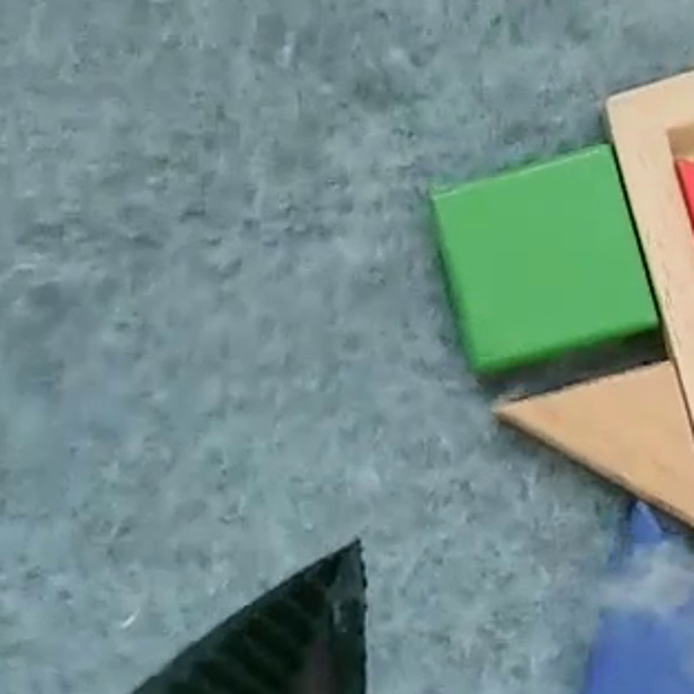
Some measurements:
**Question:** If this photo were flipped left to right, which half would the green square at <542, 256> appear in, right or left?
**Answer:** Left.

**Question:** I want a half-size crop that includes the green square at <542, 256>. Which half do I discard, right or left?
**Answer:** Left.

